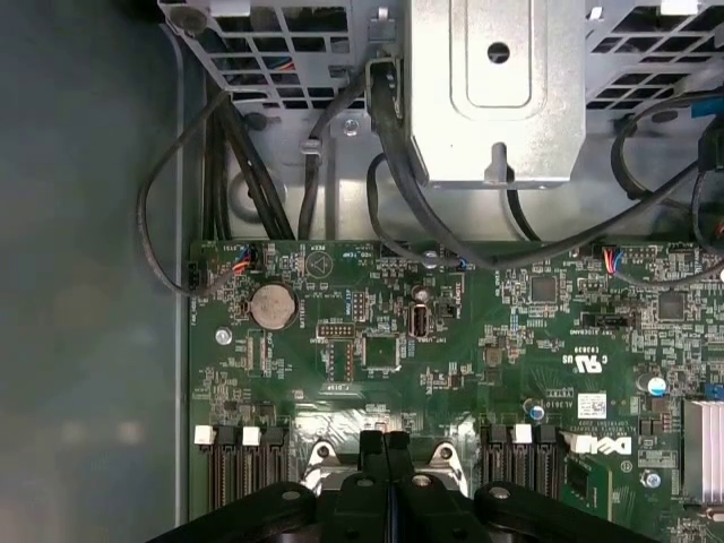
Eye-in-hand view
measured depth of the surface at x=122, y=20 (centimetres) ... 15.4
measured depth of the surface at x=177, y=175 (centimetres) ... 19.7
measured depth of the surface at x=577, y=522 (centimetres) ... 9.5
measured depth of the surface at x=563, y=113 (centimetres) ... 12.3
